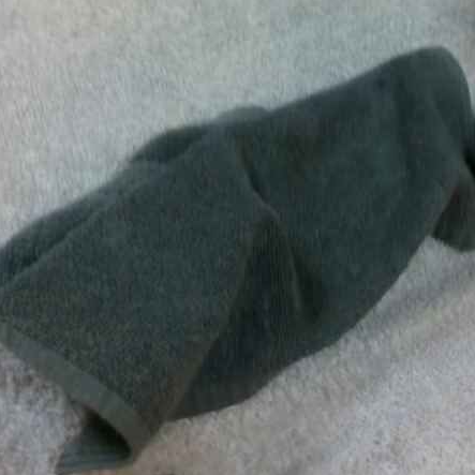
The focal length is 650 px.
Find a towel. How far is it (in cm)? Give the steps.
Pixel: (253, 231)
Opposite edges: (28, 362), (473, 120)
Apparent span = sqrt((473 - 28)^2 + (362 - 120)^2) = 507 px
Physical span ≈ 24.4 cm
Distance = focal length * physical span / apparent span = 650 * 24.4 / 507 = 31.3 cm
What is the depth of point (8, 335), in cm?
24.5
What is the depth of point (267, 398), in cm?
29.8
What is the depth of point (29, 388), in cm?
26.9
